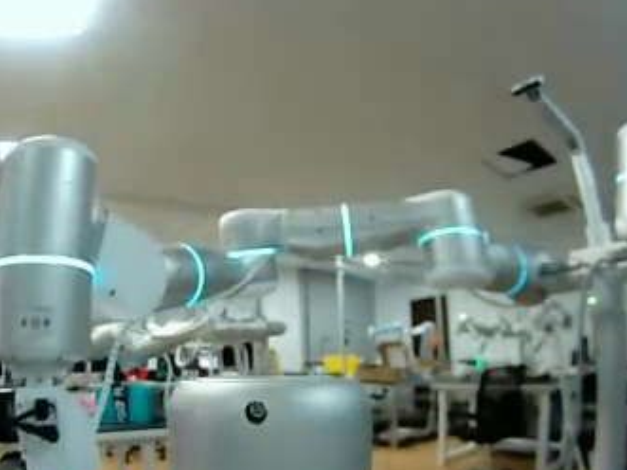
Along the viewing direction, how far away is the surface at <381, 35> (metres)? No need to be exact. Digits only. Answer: 2.0
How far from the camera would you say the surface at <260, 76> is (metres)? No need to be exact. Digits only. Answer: 2.3
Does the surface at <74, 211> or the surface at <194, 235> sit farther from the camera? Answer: surface at <194, 235>
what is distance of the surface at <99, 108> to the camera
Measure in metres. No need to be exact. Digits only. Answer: 2.4
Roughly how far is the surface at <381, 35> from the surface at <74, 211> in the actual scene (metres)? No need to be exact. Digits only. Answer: 2.1
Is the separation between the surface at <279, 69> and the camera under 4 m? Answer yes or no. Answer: Yes.
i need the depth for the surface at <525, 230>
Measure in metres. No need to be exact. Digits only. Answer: 4.7
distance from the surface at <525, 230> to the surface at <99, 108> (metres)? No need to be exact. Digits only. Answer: 4.8
